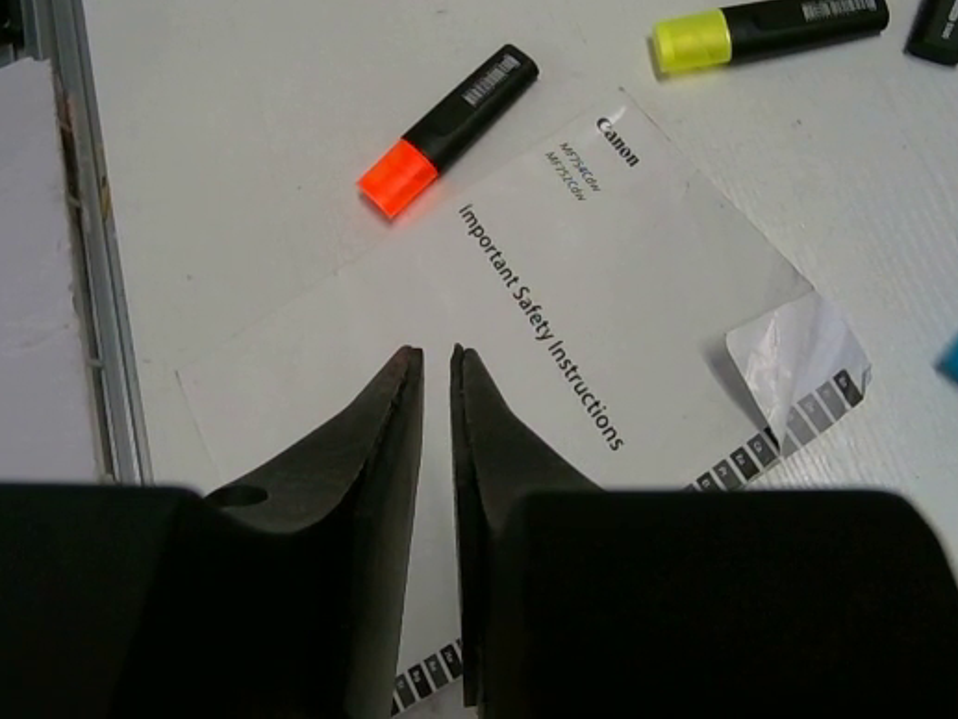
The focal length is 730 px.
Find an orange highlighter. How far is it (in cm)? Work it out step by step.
Position in the image: (464, 115)
Endpoints: (373, 201), (525, 56)
Span in the image = √((525 − 373)² + (201 − 56)²) = 210 px
True span ≈ 10.3 cm
Distance = focal length × true span ÷ span in the image = 730 × 10.3 ÷ 210 = 35.8 cm
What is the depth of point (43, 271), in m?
0.38
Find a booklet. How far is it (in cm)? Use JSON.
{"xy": [638, 321], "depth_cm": 30.5}
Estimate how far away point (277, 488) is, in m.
0.08
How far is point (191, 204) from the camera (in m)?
0.38
